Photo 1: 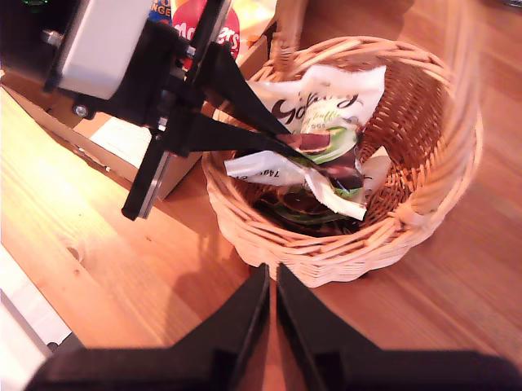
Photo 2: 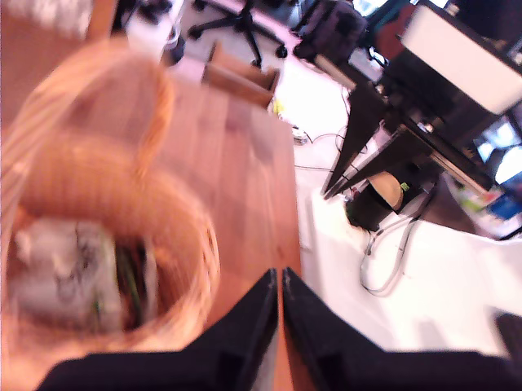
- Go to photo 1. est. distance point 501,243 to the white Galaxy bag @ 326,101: 23 cm
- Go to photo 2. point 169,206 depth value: 34 cm
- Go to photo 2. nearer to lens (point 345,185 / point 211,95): Point 345,185
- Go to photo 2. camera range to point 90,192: 35 cm
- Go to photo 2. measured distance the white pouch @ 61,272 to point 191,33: 221 cm
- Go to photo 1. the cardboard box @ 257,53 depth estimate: 40 cm
